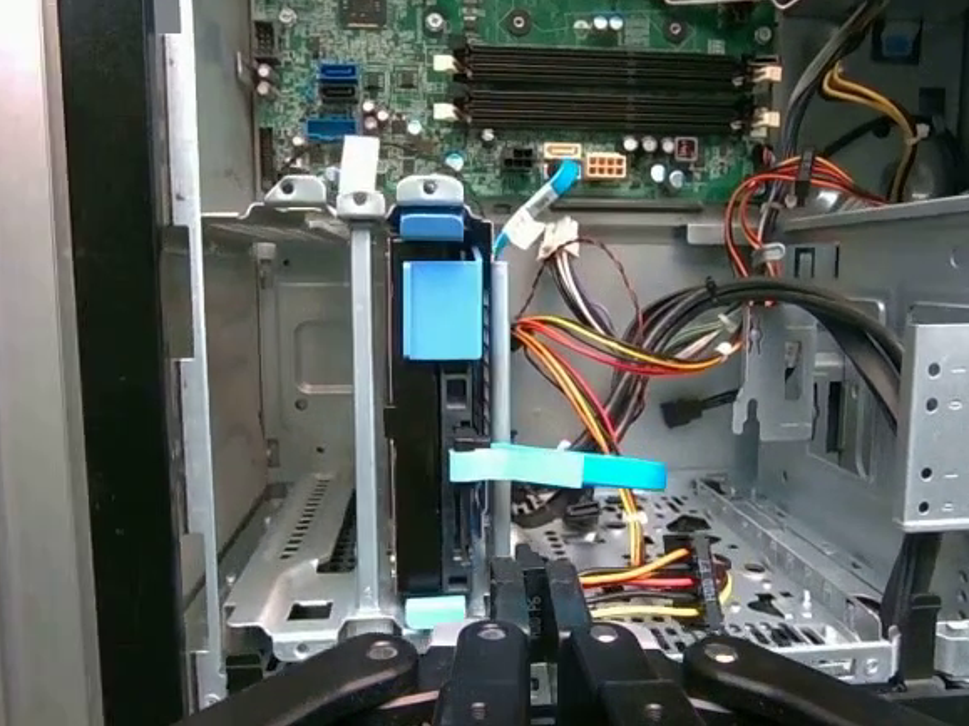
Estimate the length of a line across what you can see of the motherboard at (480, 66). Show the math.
Actual size: about 22.5 cm
Endpoints: (255, 66), (755, 66)
Size in pixels = 755 - 255 = 500 px
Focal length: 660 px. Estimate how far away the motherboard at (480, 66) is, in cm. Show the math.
Depth = focal length * actual size / size in pixels = 660 * 22.5 / 500 = 29.7 cm
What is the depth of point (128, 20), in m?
0.145
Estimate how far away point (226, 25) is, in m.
0.260
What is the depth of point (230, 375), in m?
0.265
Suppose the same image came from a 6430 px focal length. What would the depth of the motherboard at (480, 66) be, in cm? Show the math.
Depth = focal length * actual size / size in pixels = 6430 * 22.5 / 500 = 289.4 cm
